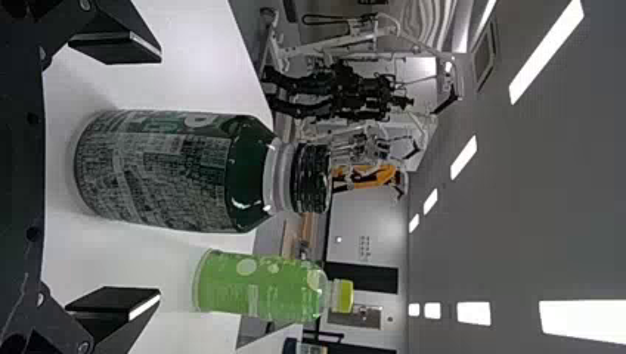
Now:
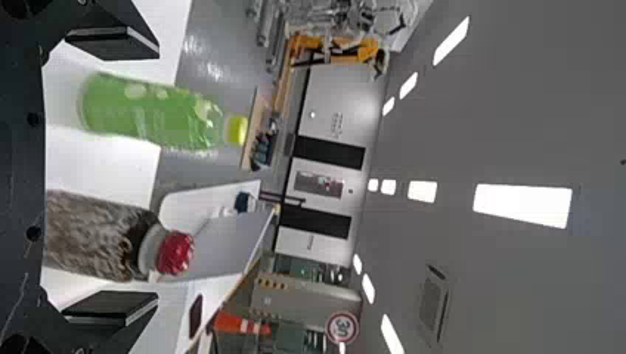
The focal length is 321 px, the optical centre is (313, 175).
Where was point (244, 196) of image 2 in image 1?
[291, 343]
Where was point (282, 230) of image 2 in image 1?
out of view
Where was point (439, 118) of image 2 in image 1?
[471, 231]
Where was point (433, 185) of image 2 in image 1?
[485, 305]
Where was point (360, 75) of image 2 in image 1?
[382, 197]
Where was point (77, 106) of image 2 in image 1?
[191, 288]
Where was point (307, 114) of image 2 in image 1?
[333, 239]
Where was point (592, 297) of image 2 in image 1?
out of view
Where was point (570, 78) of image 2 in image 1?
[601, 179]
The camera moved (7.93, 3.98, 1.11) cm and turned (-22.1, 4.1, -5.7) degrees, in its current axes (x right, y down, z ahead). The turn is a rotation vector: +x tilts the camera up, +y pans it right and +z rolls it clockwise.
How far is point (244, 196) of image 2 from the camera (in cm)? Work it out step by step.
Match in image 1: (291, 343)
Lens distortion: small
Corrected for the turn = (291, 343) rotated by (22.1, -4.1, 5.7) degrees = (262, 203)
Parallax in x = 262 - 244 = 18 px
Pixels from centre = 262 - 313 = -51 px
Depth = (focal length * move right - pixels from centre * move ahead) / parallax = (321 * 7.93 - (-51) * 1.11) / 18 = (2545.53 - (-56.61)) / 18 = 2602.14 / 18 = 144.6 cm
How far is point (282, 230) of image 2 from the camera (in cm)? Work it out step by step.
Match in image 1: out of view, so can't triangulate
Estimated depth ≈ 858.7 cm
